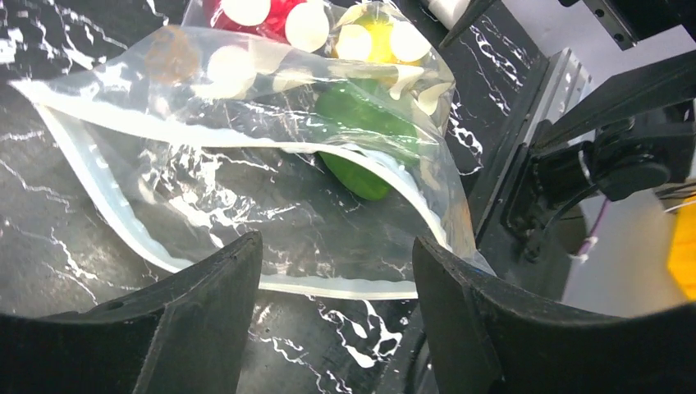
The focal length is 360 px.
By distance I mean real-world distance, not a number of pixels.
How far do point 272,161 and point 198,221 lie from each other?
2.72 inches

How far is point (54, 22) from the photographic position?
0.216 meters

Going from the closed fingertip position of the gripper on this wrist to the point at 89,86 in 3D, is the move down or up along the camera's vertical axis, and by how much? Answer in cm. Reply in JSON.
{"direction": "up", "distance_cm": 6.4}

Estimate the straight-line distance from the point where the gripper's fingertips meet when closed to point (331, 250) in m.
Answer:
0.120

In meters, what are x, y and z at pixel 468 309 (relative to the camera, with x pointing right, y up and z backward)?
(0.031, -0.027, -0.086)

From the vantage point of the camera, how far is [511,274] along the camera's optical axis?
14.30 inches

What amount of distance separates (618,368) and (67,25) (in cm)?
30.1

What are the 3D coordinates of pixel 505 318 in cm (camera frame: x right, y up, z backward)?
(3.2, -2.3, -6.8)

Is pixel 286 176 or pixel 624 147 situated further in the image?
pixel 624 147

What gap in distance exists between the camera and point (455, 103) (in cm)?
39.5

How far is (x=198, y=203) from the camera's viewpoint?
0.752ft

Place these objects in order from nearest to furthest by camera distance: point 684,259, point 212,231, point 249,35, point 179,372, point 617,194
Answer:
point 179,372 < point 249,35 < point 212,231 < point 617,194 < point 684,259

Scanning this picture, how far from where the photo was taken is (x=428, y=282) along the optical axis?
0.406 feet

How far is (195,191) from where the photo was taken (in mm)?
230

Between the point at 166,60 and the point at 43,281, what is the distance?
13.2 cm

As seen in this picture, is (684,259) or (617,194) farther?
(684,259)

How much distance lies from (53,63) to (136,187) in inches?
3.48

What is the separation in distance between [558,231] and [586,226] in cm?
6.8

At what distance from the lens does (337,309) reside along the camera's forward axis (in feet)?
0.846

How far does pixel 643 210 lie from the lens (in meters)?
0.559

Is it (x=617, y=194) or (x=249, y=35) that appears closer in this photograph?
(x=249, y=35)

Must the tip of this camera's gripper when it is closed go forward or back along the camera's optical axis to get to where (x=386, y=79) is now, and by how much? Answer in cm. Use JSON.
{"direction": "forward", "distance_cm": 3.1}

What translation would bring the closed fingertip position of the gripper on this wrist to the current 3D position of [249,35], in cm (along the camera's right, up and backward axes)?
(-4.4, 10.0, -2.6)

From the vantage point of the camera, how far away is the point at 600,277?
442 millimetres

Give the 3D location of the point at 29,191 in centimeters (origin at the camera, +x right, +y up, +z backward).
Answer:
(-16.7, 0.5, -18.8)

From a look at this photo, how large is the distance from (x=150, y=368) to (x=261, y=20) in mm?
201

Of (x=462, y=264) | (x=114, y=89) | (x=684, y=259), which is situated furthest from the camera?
(x=684, y=259)
